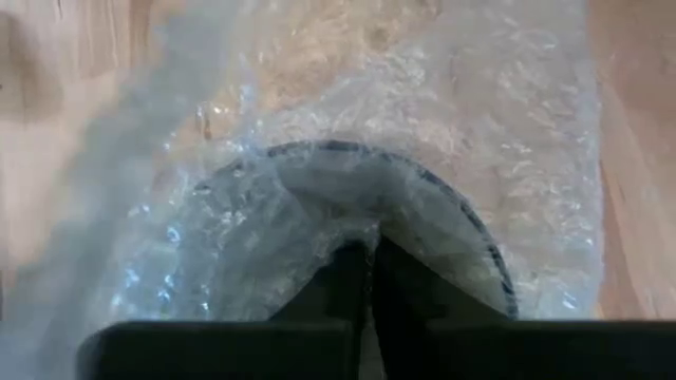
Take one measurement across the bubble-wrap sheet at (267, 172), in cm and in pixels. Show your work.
Real span ≈ 28.8 cm
Edge pixels: (63, 197), (598, 134)
Span in pixels = √((598 − 63)² + (197 − 134)²) = 539 px
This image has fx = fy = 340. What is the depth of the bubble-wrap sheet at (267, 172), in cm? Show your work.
Depth = focal length × real span / span in pixels = 340 × 28.8 / 539 = 18.2 cm
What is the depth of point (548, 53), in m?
0.17
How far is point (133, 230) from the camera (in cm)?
18.6
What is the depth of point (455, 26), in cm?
17.9
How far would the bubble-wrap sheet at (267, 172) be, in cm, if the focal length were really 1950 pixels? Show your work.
Depth = focal length × real span / span in pixels = 1950 × 28.8 / 539 = 104.2 cm
